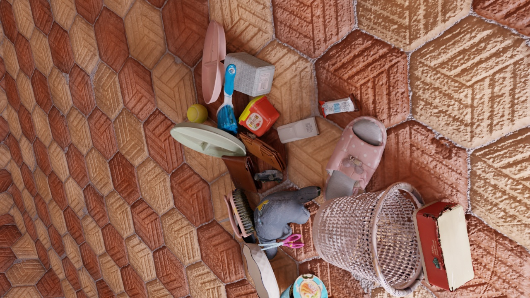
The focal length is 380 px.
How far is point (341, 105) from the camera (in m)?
0.887
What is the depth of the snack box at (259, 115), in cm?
103.4
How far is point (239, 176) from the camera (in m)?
1.128
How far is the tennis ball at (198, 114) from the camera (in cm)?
120.3
